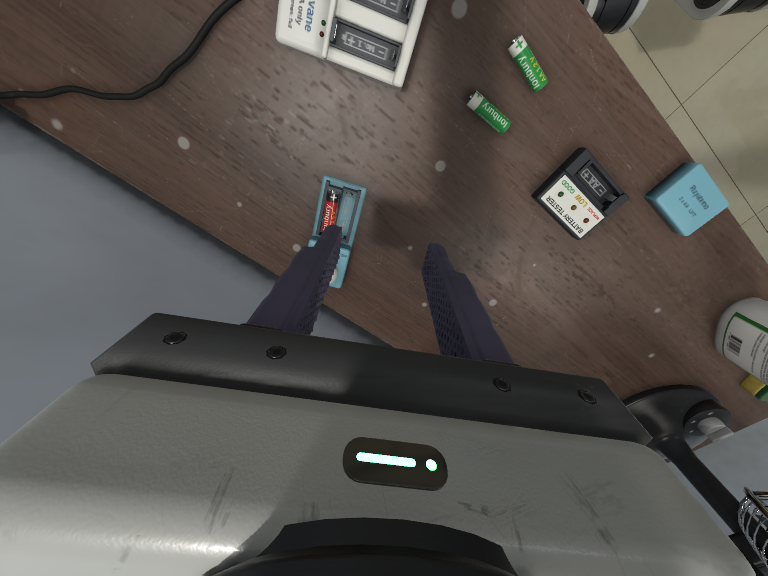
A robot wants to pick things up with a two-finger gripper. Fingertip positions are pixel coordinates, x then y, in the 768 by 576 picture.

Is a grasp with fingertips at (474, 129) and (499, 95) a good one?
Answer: Yes

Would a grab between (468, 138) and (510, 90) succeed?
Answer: Yes

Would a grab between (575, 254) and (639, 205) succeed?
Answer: No

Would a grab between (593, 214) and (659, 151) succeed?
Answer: No

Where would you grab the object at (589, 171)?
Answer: [[539, 220], [613, 166]]

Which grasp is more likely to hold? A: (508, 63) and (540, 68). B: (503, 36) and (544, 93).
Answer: B

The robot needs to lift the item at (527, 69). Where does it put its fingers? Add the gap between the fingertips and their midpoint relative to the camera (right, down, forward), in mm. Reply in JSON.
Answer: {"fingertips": [[509, 81], [541, 49]], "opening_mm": 36, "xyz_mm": [137, -216, 280]}

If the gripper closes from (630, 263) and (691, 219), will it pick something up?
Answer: No

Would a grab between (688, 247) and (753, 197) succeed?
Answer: No

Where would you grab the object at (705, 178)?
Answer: [[651, 223], [713, 173]]

